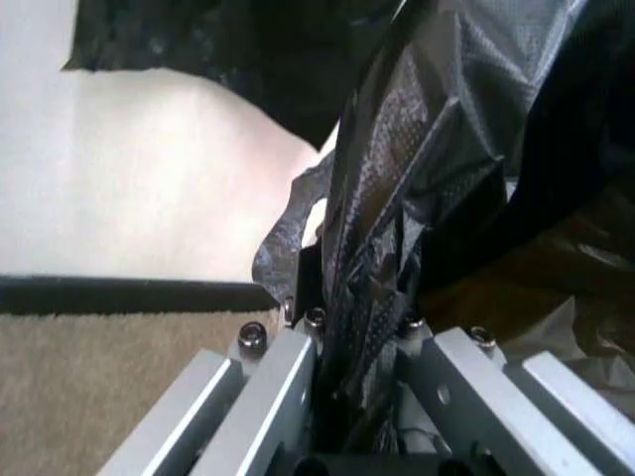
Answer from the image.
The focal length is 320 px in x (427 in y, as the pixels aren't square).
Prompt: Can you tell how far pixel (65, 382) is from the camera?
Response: 39.7 centimeters

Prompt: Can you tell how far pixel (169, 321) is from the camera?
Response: 52.3 centimeters

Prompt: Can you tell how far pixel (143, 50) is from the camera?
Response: 29.5 centimeters

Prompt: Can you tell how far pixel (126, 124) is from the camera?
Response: 36.0 centimeters

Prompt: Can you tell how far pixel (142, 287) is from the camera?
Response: 48.4 centimeters

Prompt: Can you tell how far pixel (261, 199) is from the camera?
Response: 50.9 centimeters

